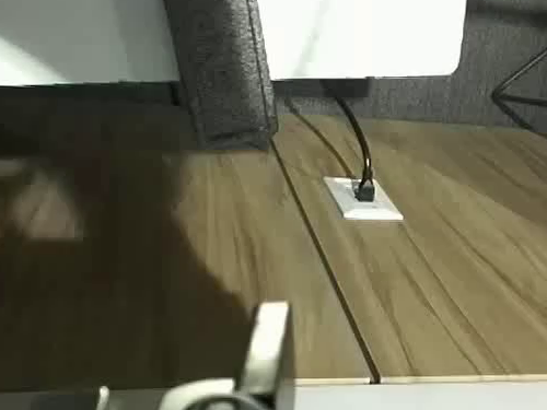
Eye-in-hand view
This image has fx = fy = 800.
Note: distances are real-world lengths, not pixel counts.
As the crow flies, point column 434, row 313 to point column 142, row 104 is 805 millimeters.
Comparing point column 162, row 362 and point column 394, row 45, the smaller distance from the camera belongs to point column 394, row 45.
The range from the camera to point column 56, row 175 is 1116 millimeters.
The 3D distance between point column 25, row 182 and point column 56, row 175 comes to 43 millimeters.
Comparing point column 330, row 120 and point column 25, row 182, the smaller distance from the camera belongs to point column 25, row 182.
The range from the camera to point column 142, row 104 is 1484 millimeters.
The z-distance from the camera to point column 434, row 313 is 854 millimeters.
